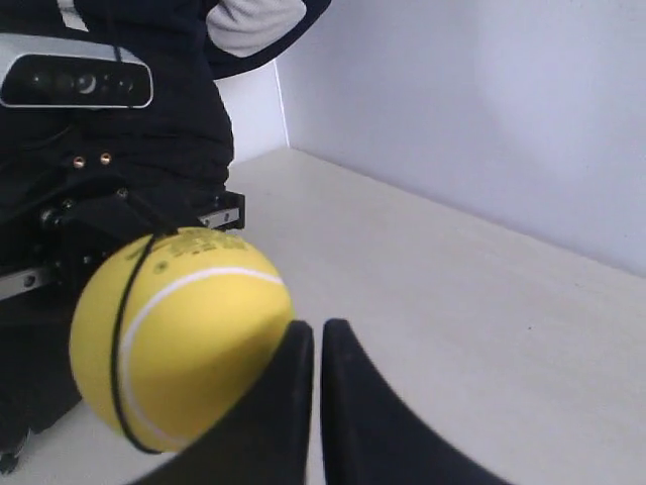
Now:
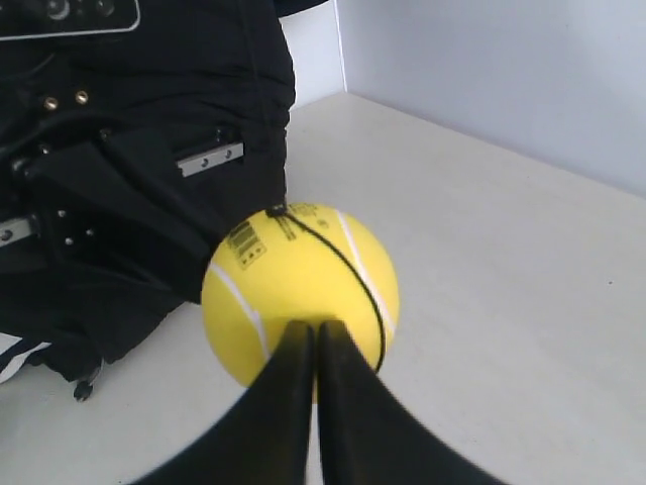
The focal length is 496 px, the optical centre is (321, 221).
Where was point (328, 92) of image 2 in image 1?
[271, 147]
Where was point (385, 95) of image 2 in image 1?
[324, 150]
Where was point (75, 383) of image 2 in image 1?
[1, 455]
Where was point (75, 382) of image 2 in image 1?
[1, 454]
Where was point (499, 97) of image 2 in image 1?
[426, 154]
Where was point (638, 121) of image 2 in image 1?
[547, 177]
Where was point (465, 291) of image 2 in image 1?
[399, 340]
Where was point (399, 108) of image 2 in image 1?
[338, 163]
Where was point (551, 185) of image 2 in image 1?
[476, 235]
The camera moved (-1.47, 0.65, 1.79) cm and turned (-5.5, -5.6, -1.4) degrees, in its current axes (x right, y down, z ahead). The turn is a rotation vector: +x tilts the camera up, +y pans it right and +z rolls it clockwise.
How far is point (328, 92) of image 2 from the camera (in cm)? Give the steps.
Match in image 1: (271, 147)
Lens distortion: small
Corrected for the turn = (271, 147) rotated by (5.5, 5.6, 1.4) degrees = (322, 97)
Parallax in x = 322 - 328 = -6 px, too small to triangulate
Depth by eye ≈ 110.5 cm
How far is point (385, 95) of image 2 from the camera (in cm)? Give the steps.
Match in image 1: (324, 150)
Lens distortion: small
Corrected for the turn = (324, 150) rotated by (5.5, 5.6, 1.4) degrees = (376, 101)
Parallax in x = 376 - 385 = -9 px, too small to triangulate
Depth by eye ≈ 98.0 cm
